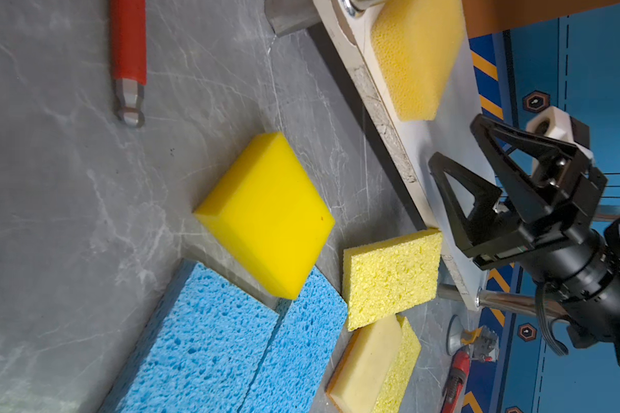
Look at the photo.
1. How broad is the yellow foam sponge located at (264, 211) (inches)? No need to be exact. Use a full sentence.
The breadth of the yellow foam sponge located at (264, 211) is about 3 in.
